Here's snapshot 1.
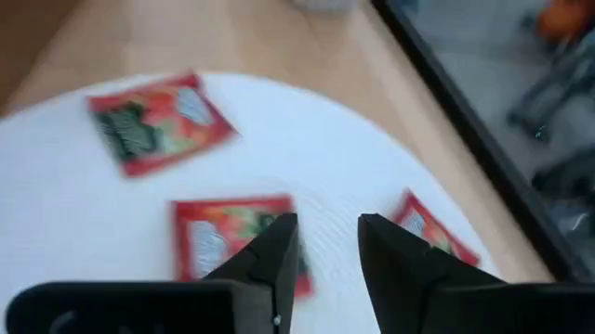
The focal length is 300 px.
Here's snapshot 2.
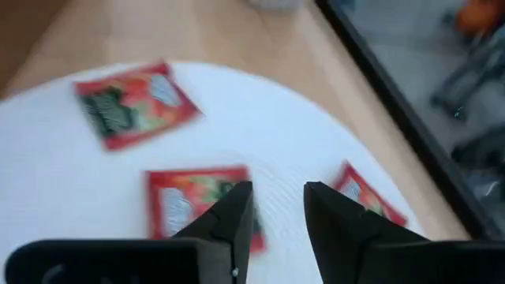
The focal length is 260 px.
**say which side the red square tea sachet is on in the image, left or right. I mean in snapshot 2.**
Left.

